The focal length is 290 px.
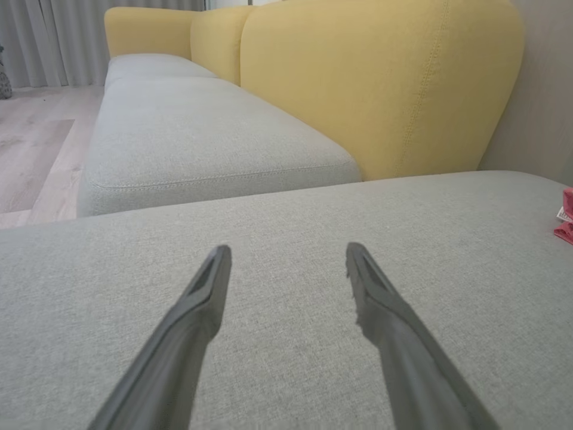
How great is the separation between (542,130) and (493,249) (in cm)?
54.8

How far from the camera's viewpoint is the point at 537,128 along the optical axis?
645 millimetres

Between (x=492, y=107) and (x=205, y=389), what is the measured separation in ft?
2.536

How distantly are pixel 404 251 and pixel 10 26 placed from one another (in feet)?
12.511

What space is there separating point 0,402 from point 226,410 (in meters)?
0.124

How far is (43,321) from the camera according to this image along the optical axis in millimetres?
190

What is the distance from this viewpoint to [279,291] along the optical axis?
0.739 ft

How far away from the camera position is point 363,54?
0.669m

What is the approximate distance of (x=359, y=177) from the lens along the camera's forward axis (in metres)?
0.673

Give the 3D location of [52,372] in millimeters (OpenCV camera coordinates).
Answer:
(-137, 92, 160)

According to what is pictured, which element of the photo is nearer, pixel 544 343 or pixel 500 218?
pixel 544 343

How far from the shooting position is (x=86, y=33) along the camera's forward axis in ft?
9.139

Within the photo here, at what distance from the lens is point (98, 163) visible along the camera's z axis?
0.511m

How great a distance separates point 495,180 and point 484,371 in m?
0.437

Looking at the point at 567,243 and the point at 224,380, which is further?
the point at 567,243

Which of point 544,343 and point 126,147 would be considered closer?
point 544,343

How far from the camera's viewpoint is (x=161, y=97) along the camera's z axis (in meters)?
0.877

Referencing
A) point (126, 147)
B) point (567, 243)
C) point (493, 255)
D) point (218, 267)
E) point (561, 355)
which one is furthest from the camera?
point (126, 147)

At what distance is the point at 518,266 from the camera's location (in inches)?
10.77

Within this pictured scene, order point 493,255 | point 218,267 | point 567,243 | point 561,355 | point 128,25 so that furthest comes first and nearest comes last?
point 128,25 > point 567,243 > point 493,255 > point 561,355 > point 218,267

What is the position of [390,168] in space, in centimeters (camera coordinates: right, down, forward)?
(23.3, -10.4, 66.0)

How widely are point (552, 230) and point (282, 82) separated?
914 mm

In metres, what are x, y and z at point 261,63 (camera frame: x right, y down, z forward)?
(-0.100, -0.608, 1.189)
